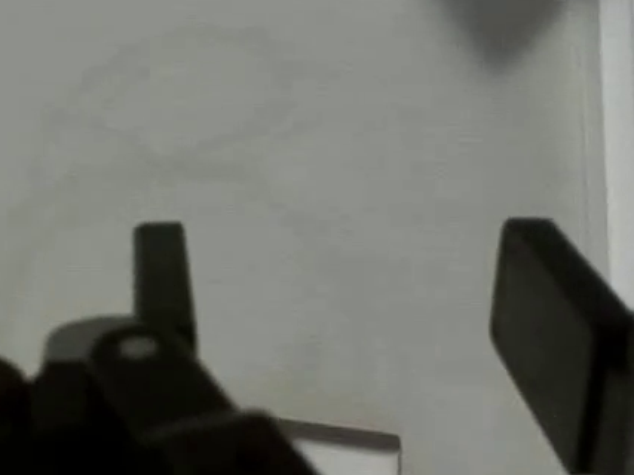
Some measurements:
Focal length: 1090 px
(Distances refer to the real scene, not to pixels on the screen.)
The distance separating the spot at pixel (367, 202) and the spot at pixel (380, 273) is roughly 1 inch.
The distance separating the spot at pixel (204, 352) and the spot at pixel (559, 82) is roughly 7 inches.
The distance separating the spot at pixel (110, 343) and the spot at pixel (37, 64) is roughly 10 inches.
Looking through the camera, the spot at pixel (110, 343) is about 5 inches away.
Comparing the spot at pixel (204, 352) with the spot at pixel (360, 42), the object at greater depth is the spot at pixel (360, 42).
The camera's distance to the spot at pixel (380, 273) comes out to 15 inches.
